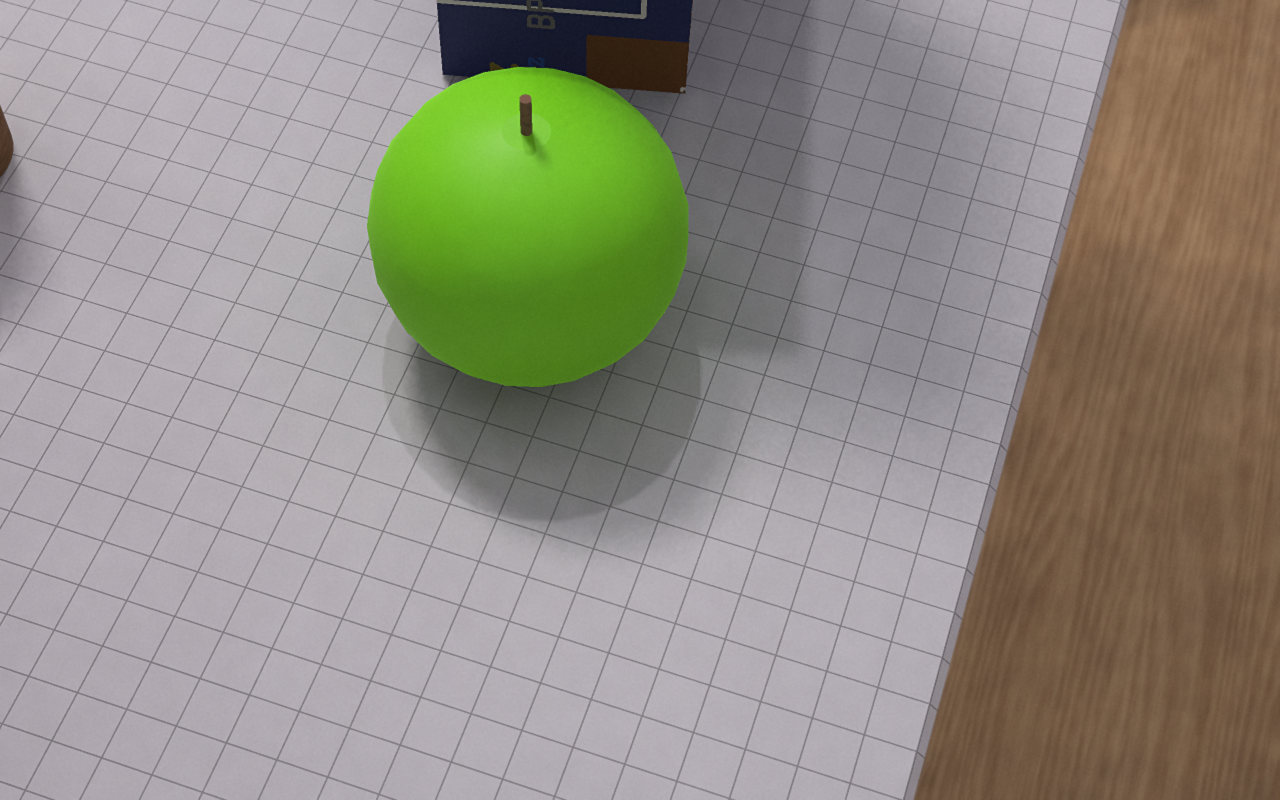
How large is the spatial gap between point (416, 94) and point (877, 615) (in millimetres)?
182

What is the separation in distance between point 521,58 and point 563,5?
23 mm

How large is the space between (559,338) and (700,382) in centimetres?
5.3

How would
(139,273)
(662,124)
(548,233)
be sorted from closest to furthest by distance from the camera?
(548,233), (139,273), (662,124)

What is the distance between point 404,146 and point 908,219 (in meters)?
0.133

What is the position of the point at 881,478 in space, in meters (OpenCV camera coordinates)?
(0.055, 0.018, 0.433)

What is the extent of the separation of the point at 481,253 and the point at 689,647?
95mm

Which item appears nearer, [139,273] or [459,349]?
[459,349]

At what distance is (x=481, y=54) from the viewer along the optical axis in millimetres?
485

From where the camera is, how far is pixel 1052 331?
52.94 inches

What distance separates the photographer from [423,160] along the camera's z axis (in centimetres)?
40.2

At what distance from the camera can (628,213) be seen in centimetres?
40.0

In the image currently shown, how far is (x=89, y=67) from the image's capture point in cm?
49.2

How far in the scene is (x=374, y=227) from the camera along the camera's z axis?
414 millimetres

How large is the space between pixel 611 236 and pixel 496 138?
3.1 centimetres

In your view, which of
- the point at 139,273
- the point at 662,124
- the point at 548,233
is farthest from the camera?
the point at 662,124

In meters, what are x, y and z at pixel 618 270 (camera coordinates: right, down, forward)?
(-0.004, -0.027, 0.401)

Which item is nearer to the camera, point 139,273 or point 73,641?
point 73,641

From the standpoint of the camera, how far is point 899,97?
49.5cm

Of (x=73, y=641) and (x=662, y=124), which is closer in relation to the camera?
(x=73, y=641)

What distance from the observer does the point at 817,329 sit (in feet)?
1.492

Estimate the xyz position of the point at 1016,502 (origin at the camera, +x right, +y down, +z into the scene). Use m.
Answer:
(0.249, 0.068, 1.270)

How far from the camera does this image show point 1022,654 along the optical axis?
1.211 metres
